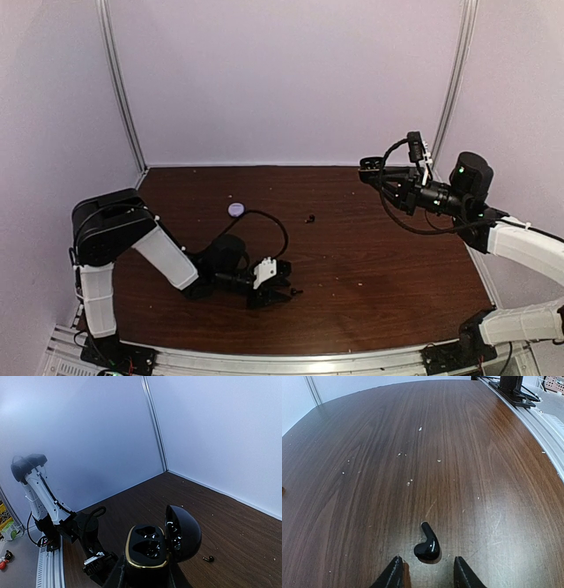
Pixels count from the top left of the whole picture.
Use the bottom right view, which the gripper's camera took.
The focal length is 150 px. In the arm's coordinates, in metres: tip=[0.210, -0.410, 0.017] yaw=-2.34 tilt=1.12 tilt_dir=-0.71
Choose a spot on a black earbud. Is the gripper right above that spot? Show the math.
Black earbud: at (427, 546)
Spot straight below the gripper: (429, 565)
Gap right in the picture ≈ 0.000 m
Gap up in the picture ≈ 0.013 m
Picture right, in the arm's axes = (cos(yaw), sin(yaw)) = (cos(-2.34), sin(-2.34)) = (-0.696, -0.718)
Picture up, in the arm's axes = (-sin(yaw), cos(yaw)) = (0.718, -0.696)
Move = gap right · picture right + gap up · picture up = 0.000 · (-0.696, -0.718) + 0.013 · (0.718, -0.696) = (0.009, -0.009) m
Goal = tip + move = (0.210, -0.410) + (0.009, -0.009) = (0.219, -0.419) m
Distance to move = √(0.009² + (-0.009)²) = 0.013 m
Lined up (within 0.02 m)? 0.013 < 0.02, so yes
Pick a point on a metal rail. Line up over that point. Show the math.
Metal rail: at (536, 420)
Spot straight below the gripper: (429, 565)
Gap right in the picture ≈ 0.215 m
Gap up in the picture ≈ 0.226 m
Picture right, in the arm's axes = (cos(yaw), sin(yaw)) = (cos(-2.34), sin(-2.34)) = (-0.696, -0.718)
Picture up, in the arm's axes = (-sin(yaw), cos(yaw)) = (0.718, -0.696)
Move = gap right · picture right + gap up · picture up = 0.215 · (-0.696, -0.718) + 0.226 · (0.718, -0.696) = (0.013, -0.312) m
Goal = tip + move = (0.210, -0.410) + (0.013, -0.312) = (0.223, -0.722) m
Distance to move = √(0.013² + (-0.312)²) = 0.312 m
Lined up before the move (within 0.02 m)? 0.312 ≥ 0.02, so no
